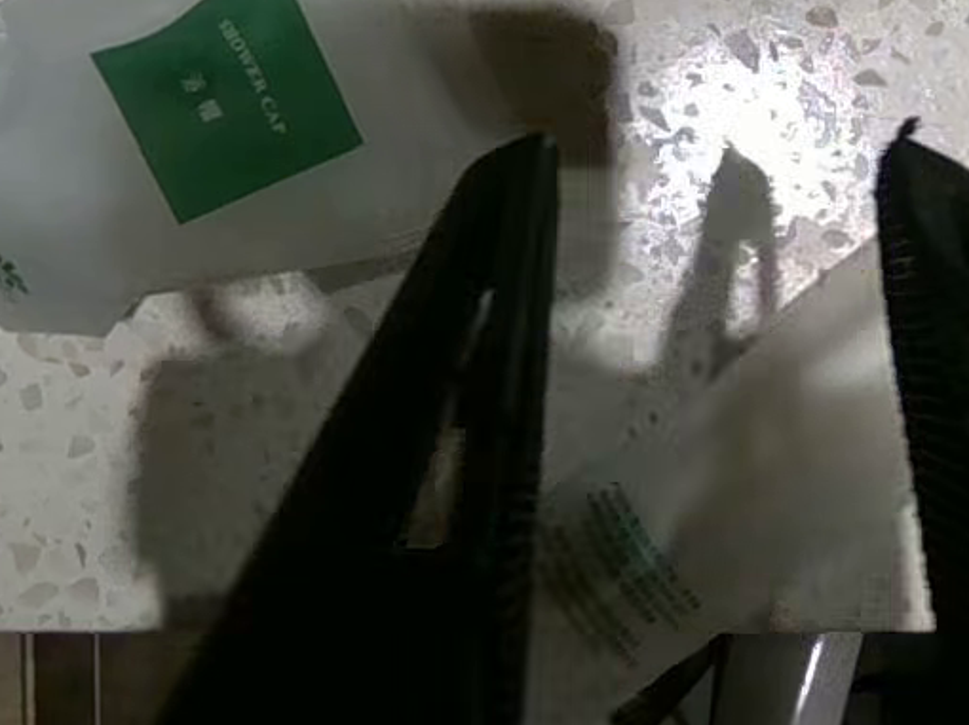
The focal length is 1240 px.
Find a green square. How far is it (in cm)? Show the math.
Position in the image: (225, 88)
Endpoints: (138, 143), (320, 48)
Apparent size = √((320 − 138)² + (143 − 48)²) = 205 px
Real size ≈ 2.7 cm
Distance from the camera = focal length × real size ÷ apparent size = 1240 × 2.7 ÷ 205 = 16.3 cm
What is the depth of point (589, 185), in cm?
18.9
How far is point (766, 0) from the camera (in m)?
0.189
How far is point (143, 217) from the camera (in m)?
0.156
